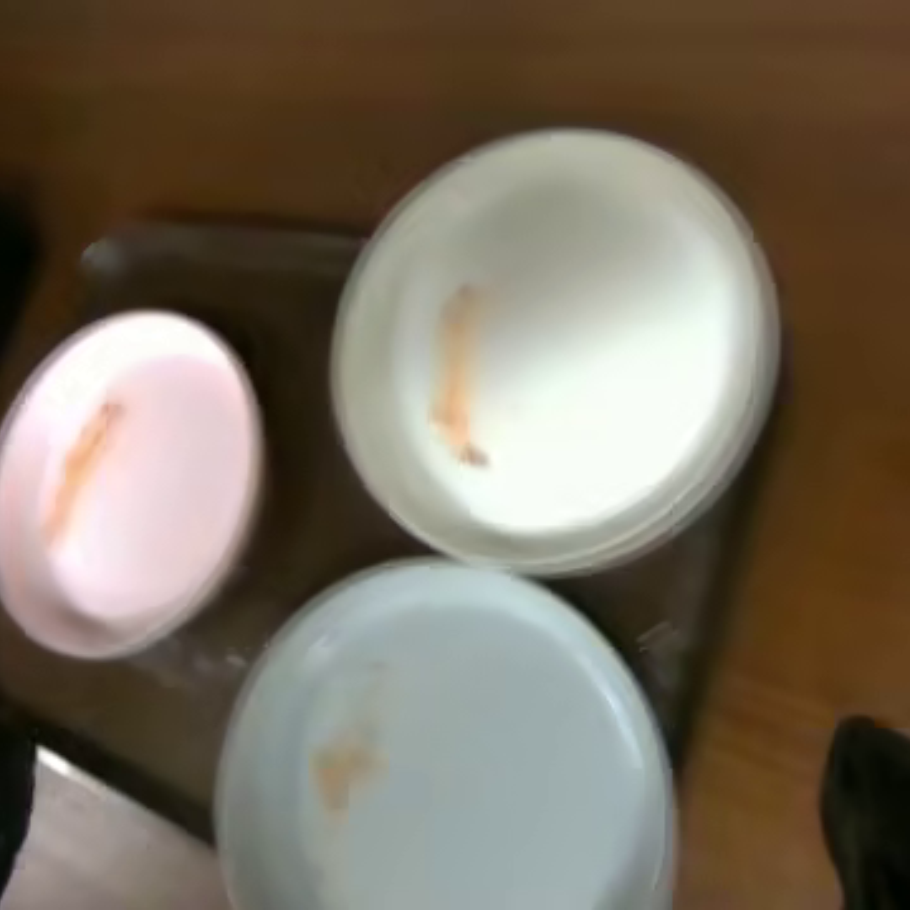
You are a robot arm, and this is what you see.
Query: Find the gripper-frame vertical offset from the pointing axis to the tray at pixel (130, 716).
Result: 23.1 centimeters down
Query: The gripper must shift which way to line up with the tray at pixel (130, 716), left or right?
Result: left
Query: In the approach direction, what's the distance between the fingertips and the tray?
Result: 25.7 centimeters
